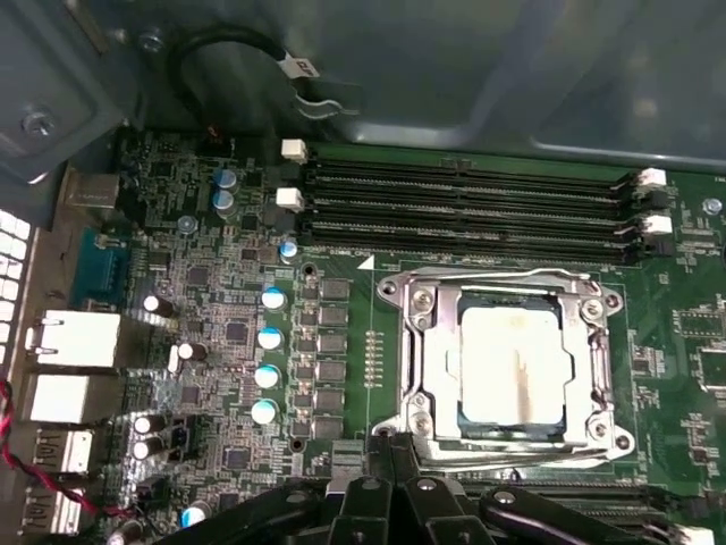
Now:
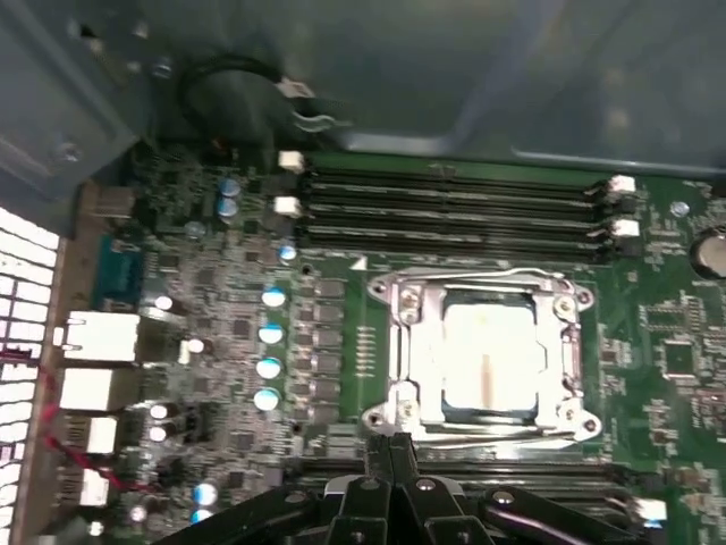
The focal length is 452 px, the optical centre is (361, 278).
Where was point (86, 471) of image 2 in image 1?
[59, 493]
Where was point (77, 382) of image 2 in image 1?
[50, 390]
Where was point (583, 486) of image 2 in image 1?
[616, 511]
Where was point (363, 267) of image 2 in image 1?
[371, 266]
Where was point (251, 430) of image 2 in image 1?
[246, 447]
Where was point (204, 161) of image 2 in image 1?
[199, 152]
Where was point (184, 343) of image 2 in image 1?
[174, 349]
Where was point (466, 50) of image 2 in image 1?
[490, 19]
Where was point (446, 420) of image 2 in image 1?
[463, 436]
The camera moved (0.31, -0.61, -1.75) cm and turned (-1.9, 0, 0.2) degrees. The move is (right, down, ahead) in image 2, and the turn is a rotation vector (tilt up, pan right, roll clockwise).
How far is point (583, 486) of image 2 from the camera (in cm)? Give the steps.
In image 1: (616, 511)
Lens distortion: small
With the camera's turn undone = (616, 511) rotated by (1.9, 0, -0.2) degrees = (613, 491)
Disparity in x = 613 - 583 = 30 px
Pixels from centre = 613 - 361 = 252 px
Depth = (focal length * move right - pixels from centre * move ahead) / disparity = (452 * 0.31 - 252 * (-1.75)) / 30 = (140.12 - (-441)) / 30 = 581.12 / 30 = 19.4 cm
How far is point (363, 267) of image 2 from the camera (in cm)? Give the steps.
In image 1: (371, 266)
Lens distortion: small
With the camera's turn undone = (371, 266) rotated by (1.9, 0, -0.2) degrees = (371, 251)
Disparity in y = 251 - 267 = -16 px
Pixels from centre = 251 - 278 = -27 px
Depth = (focal length * move down - pixels from centre * move ahead) / disparity = (452 * (-0.61) - (-27) * (-1.75)) / (-16) = (-275.72 - 47.25) / (-16) = -322.97 / (-16) = 20.2 cm
